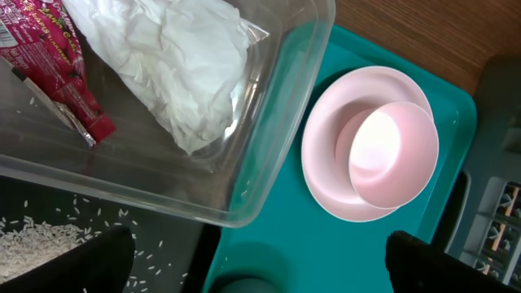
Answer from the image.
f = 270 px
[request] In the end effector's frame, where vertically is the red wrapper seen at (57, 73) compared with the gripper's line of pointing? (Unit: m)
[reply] 0.03 up
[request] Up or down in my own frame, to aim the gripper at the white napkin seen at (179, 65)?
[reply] up
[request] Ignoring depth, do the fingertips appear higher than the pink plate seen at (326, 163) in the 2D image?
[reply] no
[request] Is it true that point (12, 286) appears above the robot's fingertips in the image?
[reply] no
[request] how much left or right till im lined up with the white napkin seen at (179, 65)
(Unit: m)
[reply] 0.07 to the left
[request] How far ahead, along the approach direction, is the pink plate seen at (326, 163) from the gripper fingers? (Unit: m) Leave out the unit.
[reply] 0.21
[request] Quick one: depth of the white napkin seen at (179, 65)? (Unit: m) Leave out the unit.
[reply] 0.22
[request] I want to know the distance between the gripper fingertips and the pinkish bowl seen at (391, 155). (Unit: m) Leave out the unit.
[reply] 0.31
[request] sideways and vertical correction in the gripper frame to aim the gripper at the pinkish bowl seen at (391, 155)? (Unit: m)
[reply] 0.17 to the right, 0.09 down
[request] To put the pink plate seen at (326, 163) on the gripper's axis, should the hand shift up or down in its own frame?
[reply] down
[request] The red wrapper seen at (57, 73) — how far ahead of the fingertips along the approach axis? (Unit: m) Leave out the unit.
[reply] 0.13
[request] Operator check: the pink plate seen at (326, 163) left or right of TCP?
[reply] right
